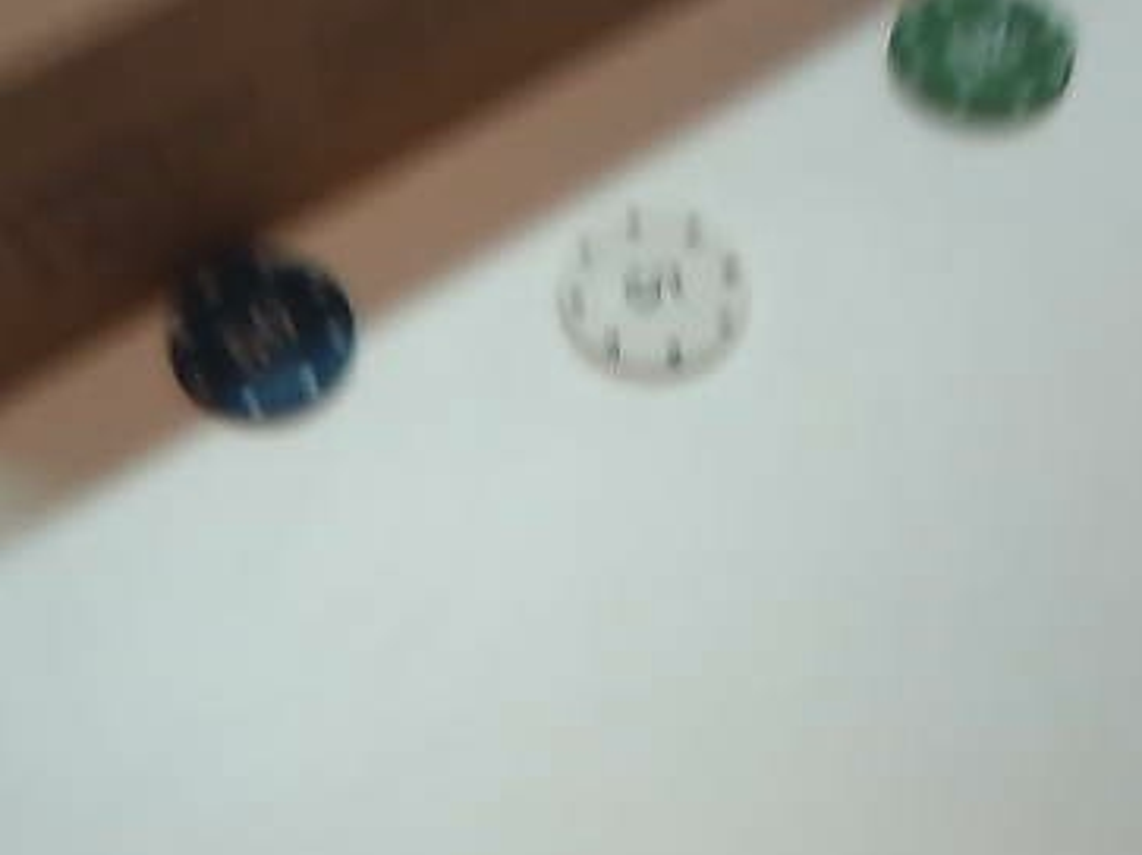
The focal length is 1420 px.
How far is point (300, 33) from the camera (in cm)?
26.3
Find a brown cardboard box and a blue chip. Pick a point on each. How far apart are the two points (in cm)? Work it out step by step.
Brown cardboard box: pixel (45, 61), depth ≈ 23.7 cm
Blue chip: pixel (262, 331), depth ≈ 29.0 cm
Difference in the image plane ≈ 4.7 cm
Depth difference = 29.0 − 23.7 = 5.3 cm
Distance = √(difference in the image plane² + depth difference²) = √(4.7² + 5.3²) = 7.1 cm
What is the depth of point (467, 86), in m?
0.30
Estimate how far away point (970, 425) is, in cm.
27.4
